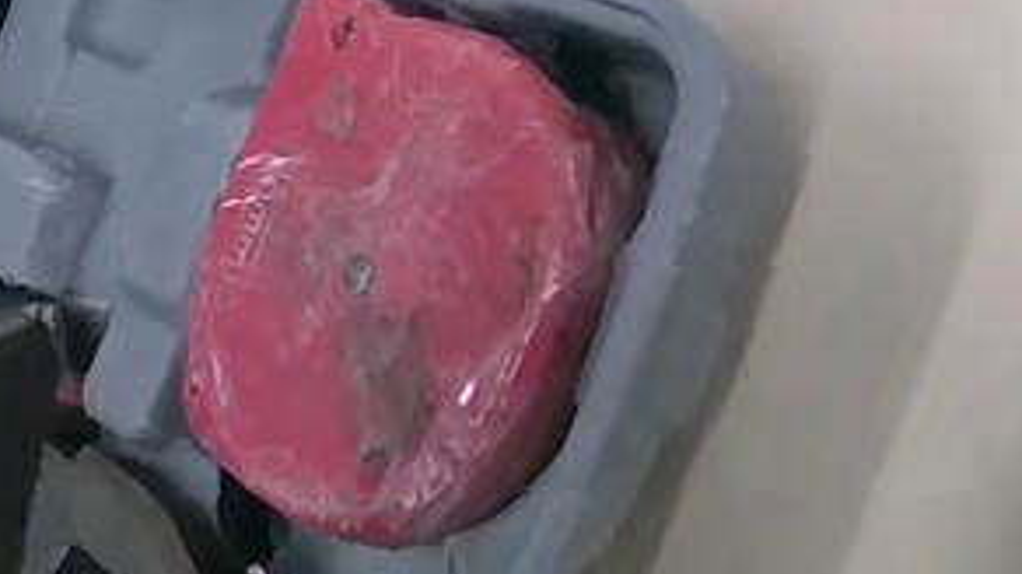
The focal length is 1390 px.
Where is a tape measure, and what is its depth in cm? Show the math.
Location: (393, 243)
Endpoints: (315, 529), (487, 37)
Span in pixels = √((487 − 315)² + (529 − 37)²) = 521 px
True span ≈ 5.5 cm
Depth = focal length × true span / span in pixels = 1390 × 5.5 / 521 = 14.7 cm
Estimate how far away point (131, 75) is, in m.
0.207
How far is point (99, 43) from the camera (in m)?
0.215
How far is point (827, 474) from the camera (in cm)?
13.8
